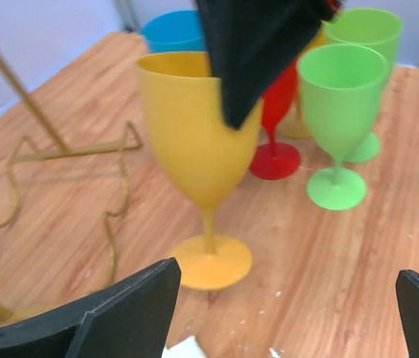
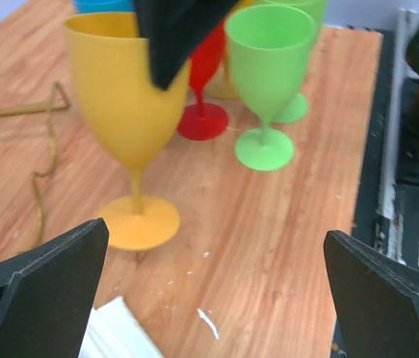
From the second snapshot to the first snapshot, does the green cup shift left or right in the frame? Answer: right
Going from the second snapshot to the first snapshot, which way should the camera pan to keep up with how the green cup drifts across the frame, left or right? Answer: right
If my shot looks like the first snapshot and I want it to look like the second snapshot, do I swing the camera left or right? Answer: right
